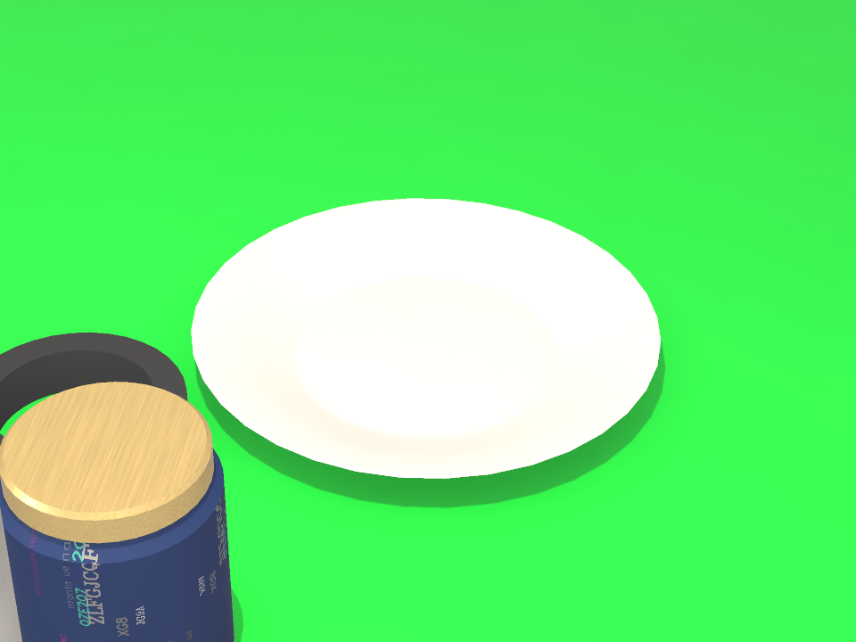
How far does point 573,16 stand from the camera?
1.211 metres

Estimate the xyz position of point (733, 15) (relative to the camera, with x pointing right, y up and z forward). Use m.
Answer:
(0.205, 0.205, 1.216)

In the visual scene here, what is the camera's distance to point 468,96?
1.120 metres

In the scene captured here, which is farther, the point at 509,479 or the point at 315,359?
the point at 315,359

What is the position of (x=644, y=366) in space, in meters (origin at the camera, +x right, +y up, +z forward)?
(0.104, -0.022, 0.869)

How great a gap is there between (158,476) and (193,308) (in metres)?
0.282

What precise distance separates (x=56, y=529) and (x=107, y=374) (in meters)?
0.228

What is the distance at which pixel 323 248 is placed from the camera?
0.957 meters

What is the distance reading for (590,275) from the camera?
0.937 m

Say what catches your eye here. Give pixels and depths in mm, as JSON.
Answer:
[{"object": "plate", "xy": [425, 338], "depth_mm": 912}]

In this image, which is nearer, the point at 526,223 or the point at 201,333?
the point at 201,333

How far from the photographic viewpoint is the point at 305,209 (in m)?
1.013

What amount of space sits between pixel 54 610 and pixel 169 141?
1.482 feet

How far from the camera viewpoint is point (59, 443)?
0.677 meters

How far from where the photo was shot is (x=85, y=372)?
87.4cm

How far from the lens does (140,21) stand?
1.194 meters

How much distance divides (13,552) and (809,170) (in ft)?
1.858

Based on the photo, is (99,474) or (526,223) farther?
(526,223)
